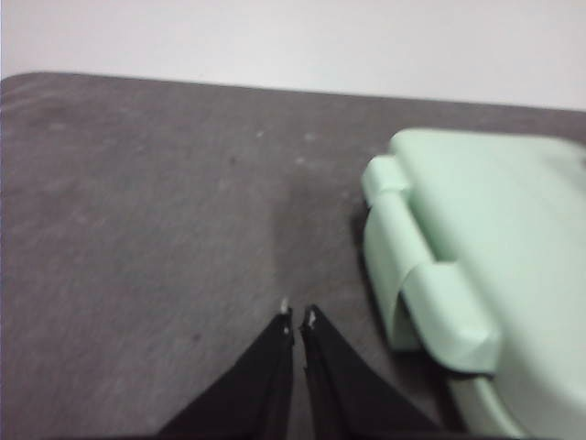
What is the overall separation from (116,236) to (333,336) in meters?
0.273

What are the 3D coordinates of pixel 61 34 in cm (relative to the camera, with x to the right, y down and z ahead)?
(-35.1, -27.5, 61.5)

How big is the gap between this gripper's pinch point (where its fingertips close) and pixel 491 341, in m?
0.093

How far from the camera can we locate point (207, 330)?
0.851 ft

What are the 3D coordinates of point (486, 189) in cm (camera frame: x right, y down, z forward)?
(11.7, -2.0, 26.2)

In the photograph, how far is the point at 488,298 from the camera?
184 mm

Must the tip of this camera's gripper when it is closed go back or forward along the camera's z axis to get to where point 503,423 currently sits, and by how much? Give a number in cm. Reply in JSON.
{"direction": "forward", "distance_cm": 4.2}

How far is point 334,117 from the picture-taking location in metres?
0.595

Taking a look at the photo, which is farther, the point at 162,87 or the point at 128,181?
the point at 162,87

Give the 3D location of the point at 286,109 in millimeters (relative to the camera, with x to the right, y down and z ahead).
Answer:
(-20, -162, 606)

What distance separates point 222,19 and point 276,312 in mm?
508

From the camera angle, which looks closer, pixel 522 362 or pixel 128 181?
pixel 522 362

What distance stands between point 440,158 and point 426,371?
5.72 inches

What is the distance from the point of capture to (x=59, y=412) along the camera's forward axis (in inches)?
8.19

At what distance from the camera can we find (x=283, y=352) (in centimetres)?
9.4

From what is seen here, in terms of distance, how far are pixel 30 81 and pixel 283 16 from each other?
15.01 inches

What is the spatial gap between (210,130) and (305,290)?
0.295 meters

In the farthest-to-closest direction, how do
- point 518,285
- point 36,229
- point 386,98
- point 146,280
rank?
point 386,98 > point 36,229 > point 146,280 > point 518,285

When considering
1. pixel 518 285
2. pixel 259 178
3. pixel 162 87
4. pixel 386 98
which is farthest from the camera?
pixel 386 98

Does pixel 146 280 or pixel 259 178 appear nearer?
pixel 146 280

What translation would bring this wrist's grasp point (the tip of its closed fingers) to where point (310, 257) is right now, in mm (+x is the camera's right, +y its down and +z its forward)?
(8, -1, 205)

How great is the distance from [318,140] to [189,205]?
0.691 feet

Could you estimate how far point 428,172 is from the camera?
0.278 metres

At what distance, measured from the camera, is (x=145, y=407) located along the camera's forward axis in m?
0.215

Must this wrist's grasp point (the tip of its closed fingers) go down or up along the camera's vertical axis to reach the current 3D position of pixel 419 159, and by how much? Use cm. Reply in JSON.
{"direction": "up", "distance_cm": 7.2}

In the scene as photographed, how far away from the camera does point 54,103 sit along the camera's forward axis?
0.542m

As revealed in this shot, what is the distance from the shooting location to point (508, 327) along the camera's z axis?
6.68 inches
